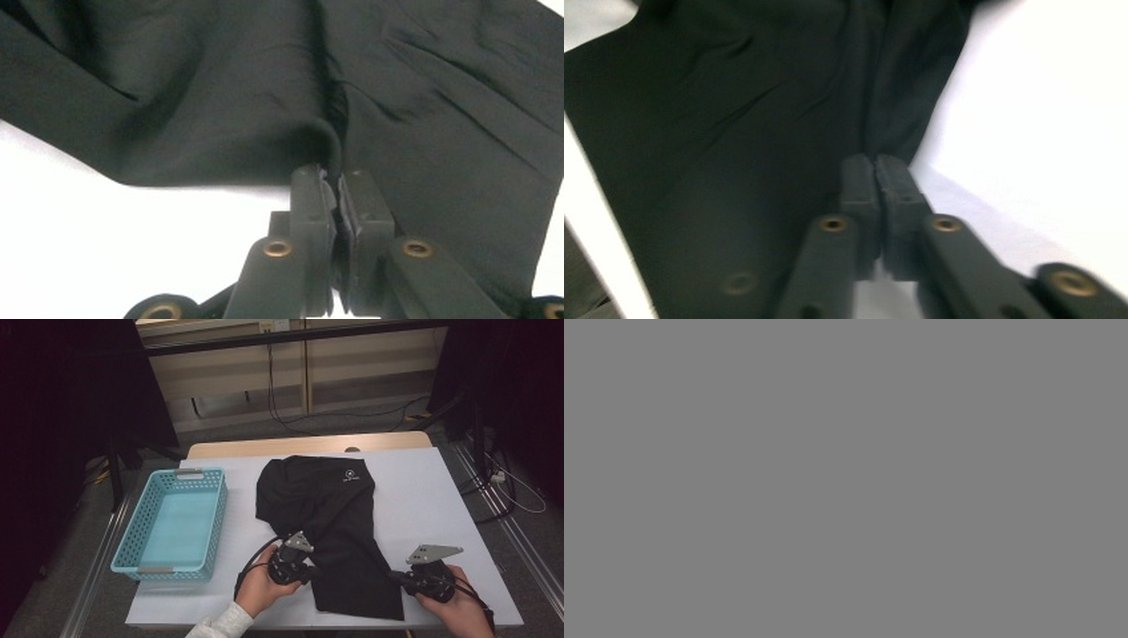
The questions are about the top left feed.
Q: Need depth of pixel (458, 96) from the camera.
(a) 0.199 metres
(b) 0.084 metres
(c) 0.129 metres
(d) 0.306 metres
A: (a)
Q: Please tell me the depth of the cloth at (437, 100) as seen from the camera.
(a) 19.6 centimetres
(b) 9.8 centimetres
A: (a)
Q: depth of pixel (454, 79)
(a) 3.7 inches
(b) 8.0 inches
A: (b)
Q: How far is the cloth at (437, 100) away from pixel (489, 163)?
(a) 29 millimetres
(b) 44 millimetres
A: (b)
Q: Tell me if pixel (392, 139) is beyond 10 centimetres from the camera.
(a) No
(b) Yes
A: (b)
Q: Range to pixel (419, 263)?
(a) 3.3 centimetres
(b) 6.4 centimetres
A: (b)
